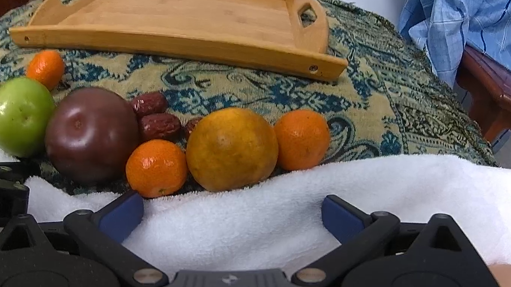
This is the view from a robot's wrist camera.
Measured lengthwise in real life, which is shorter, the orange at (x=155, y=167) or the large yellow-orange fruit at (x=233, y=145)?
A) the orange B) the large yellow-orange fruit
A)
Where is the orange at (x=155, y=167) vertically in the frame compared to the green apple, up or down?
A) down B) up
A)
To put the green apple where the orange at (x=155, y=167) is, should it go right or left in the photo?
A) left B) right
B)
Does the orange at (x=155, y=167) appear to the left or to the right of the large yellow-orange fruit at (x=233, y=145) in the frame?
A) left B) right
A)
